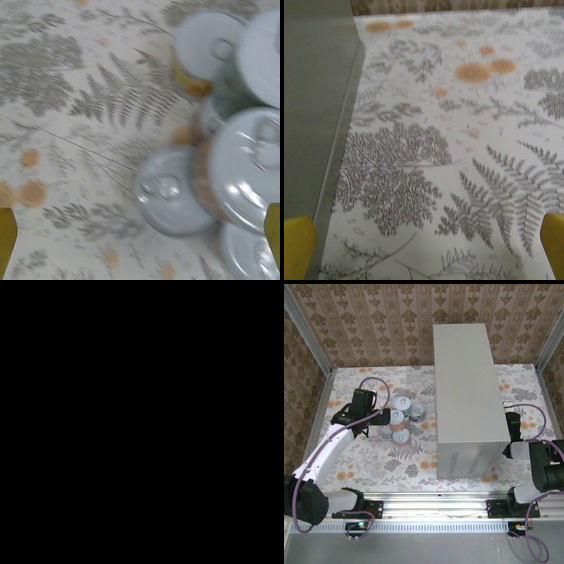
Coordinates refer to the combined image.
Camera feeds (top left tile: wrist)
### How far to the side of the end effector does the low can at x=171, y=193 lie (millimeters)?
Just about 28 mm right.

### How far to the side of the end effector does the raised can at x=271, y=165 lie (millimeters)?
Just about 78 mm right.

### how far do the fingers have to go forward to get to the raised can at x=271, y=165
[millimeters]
Still 52 mm.

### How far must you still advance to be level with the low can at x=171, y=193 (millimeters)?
Approx. 90 mm.

